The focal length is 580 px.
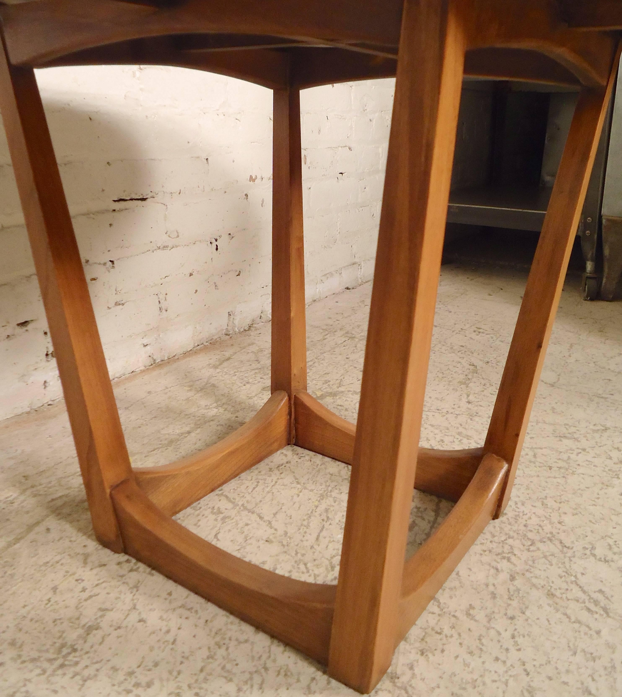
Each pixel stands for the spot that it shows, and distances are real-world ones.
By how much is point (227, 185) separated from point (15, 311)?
612 millimetres

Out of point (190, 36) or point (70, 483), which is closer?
point (190, 36)

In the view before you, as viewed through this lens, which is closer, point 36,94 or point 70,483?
point 36,94

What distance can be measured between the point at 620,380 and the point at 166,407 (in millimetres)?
1001

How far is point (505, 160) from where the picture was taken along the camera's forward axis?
2.67 metres

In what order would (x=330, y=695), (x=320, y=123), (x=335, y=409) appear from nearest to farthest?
1. (x=330, y=695)
2. (x=335, y=409)
3. (x=320, y=123)

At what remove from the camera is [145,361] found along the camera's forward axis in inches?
53.3

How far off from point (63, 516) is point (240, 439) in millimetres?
280

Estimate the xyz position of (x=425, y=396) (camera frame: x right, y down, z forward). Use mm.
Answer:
(245, 103, 1230)

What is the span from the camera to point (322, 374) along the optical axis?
1328mm

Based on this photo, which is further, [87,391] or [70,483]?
[70,483]

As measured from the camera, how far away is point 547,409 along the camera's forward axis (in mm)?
1161

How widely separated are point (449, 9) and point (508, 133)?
8.22 feet

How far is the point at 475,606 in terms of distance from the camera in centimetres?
67

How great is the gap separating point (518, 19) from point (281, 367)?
647 mm

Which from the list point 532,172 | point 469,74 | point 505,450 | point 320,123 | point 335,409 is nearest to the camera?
point 469,74

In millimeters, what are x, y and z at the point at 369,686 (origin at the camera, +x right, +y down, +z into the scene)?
(56, 327, 556)

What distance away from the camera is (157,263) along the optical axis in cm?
133

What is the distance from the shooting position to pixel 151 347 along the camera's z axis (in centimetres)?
136

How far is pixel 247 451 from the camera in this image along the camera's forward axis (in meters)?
0.94

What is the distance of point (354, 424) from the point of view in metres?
0.98

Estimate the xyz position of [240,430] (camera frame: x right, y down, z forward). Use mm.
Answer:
(-116, 136, 952)

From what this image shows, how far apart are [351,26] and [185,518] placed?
0.67 m
